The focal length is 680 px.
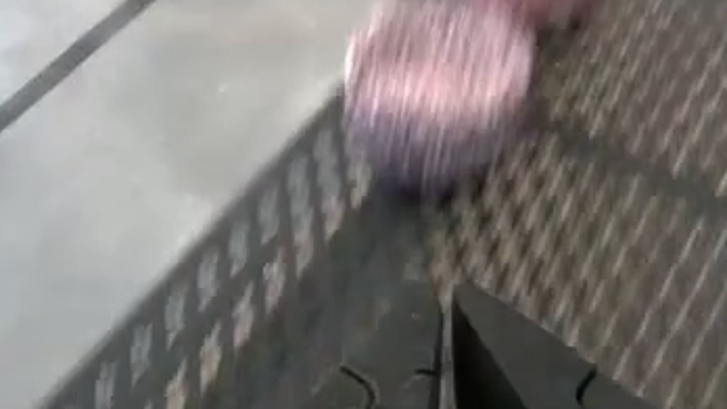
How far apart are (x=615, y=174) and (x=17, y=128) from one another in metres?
1.594

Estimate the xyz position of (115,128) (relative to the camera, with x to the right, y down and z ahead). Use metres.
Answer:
(-0.542, -0.167, 1.500)

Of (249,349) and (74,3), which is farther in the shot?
(74,3)

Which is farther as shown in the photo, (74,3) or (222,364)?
(74,3)

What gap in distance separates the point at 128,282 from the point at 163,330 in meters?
1.133

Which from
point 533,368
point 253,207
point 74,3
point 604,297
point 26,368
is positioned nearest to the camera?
point 533,368

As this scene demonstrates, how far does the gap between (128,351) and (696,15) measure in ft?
0.753

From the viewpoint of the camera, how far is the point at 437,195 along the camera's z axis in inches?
8.72

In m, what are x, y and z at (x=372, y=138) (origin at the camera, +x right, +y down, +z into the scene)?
(0.003, -0.022, 0.225)

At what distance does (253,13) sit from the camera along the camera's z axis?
1619mm

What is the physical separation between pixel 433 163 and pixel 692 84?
96 mm

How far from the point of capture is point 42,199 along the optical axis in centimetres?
142.6

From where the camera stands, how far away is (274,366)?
0.198 meters

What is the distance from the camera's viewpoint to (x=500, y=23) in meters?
0.217

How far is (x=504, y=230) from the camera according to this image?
21.2cm

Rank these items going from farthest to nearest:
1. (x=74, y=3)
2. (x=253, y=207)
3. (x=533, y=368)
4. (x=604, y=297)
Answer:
(x=74, y=3) > (x=253, y=207) > (x=604, y=297) > (x=533, y=368)

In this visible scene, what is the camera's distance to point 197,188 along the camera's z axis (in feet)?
4.503

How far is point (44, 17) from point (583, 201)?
5.990 feet

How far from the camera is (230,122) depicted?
145.7 cm

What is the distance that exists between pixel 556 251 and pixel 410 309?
0.406ft

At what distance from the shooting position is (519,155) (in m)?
0.226

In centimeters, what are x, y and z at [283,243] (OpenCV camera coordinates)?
(-2.6, 1.2, 21.9)

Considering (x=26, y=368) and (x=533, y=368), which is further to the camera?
(x=26, y=368)
